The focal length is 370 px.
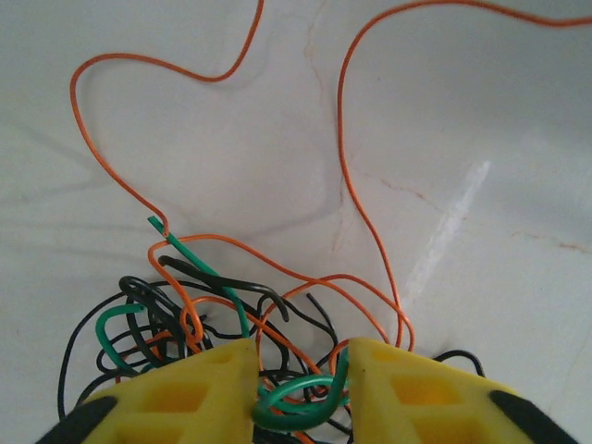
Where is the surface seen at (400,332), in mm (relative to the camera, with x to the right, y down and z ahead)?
(47, 50, 163)

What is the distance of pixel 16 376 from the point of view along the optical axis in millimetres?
155

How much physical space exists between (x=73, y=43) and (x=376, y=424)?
16.5cm

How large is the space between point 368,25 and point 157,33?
84 millimetres

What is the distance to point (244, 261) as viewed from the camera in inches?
6.12

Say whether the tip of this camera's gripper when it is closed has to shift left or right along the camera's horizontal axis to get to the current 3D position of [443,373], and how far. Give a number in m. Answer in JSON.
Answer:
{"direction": "right", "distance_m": 0.028}

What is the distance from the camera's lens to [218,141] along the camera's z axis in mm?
149

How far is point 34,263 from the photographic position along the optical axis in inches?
5.89

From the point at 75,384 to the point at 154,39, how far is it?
0.490 ft

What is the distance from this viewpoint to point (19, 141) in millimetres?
143

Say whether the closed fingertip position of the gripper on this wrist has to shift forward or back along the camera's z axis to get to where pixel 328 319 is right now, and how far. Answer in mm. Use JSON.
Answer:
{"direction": "forward", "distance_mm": 67}

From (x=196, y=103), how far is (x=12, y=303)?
0.114 m

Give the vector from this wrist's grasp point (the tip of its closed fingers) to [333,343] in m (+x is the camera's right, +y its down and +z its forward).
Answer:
(0.015, 0.020, 0.069)

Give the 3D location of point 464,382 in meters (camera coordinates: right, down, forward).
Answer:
(0.032, 0.030, 0.068)

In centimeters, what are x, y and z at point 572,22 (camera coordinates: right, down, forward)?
(11.6, -8.4, 15.2)

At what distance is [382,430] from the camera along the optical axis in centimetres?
5.8

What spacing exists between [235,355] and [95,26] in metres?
0.137

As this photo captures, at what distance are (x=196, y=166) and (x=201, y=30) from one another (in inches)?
2.12

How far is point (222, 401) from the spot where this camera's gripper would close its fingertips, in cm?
3.4

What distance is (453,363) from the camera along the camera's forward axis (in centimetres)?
16.8

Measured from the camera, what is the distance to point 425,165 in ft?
0.511

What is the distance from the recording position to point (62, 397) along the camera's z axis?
0.155 meters
